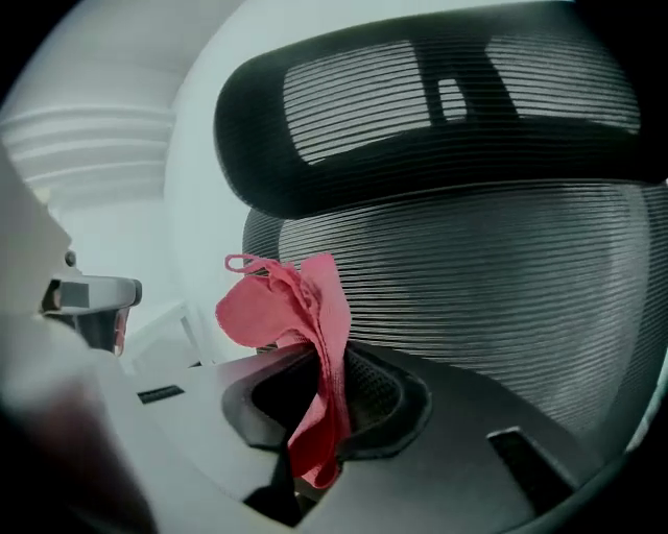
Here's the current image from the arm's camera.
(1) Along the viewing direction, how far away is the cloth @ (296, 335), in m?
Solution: 0.096 meters from the camera.
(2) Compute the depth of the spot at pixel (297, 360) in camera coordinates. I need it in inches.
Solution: About 3.0 inches from the camera.
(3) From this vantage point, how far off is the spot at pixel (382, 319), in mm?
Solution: Depth: 113 millimeters.
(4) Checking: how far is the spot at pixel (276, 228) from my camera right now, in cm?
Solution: Around 18.1 centimeters.
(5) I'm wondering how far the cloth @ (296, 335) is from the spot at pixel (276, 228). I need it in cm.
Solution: 13.1 centimeters
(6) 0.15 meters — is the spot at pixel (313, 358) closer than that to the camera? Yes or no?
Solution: yes
